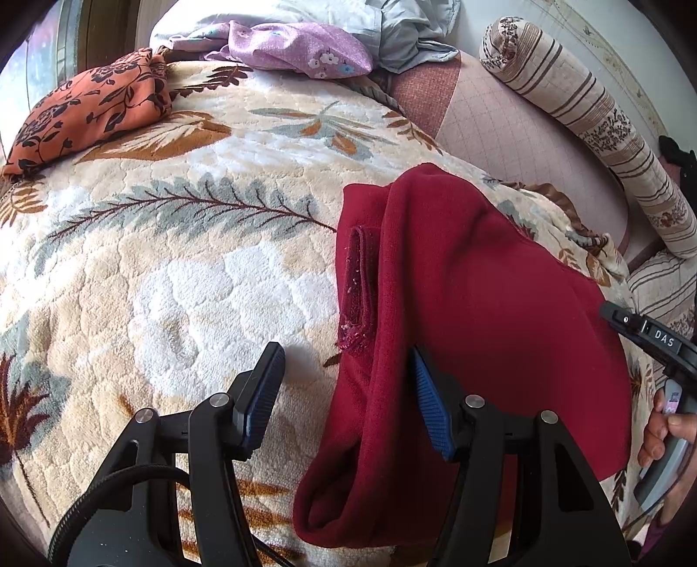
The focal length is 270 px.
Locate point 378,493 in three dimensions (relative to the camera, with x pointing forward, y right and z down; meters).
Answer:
(0.073, 0.012, 0.073)

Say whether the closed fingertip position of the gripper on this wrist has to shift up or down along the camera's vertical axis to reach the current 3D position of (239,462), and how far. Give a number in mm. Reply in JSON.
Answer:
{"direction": "down", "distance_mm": 40}

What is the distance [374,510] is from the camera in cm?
7.0

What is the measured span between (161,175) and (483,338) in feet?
0.83

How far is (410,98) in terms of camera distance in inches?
14.47

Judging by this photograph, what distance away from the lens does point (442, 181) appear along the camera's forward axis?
6.32 inches

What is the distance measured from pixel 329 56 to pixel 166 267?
0.35 m

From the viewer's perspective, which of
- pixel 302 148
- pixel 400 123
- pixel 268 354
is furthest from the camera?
pixel 400 123

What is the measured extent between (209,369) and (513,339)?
0.17 m

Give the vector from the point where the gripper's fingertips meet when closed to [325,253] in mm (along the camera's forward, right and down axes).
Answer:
(40, -12, -55)

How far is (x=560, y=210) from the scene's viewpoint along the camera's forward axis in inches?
15.55

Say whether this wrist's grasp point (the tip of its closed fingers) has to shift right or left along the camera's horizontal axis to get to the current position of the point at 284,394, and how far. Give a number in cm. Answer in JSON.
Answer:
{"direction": "left", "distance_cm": 2.8}

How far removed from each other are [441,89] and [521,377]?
447 millimetres

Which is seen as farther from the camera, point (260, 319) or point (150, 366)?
point (260, 319)

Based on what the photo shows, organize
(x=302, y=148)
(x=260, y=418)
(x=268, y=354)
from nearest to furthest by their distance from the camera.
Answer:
(x=260, y=418) < (x=268, y=354) < (x=302, y=148)

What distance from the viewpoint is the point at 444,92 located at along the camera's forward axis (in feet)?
1.13

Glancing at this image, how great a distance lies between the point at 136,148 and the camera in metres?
0.17

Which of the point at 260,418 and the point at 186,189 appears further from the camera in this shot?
the point at 186,189

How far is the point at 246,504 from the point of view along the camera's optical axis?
79mm

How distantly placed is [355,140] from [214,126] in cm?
16.0

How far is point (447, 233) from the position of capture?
0.15 meters

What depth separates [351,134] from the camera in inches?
11.24

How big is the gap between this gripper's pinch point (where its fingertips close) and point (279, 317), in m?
0.04

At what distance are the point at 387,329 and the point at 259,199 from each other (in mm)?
133

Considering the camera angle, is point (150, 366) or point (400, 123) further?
point (400, 123)

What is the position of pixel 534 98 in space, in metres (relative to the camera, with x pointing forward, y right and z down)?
(0.305, 0.344, -0.341)

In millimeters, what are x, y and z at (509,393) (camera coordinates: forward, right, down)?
(122, 93, 60)
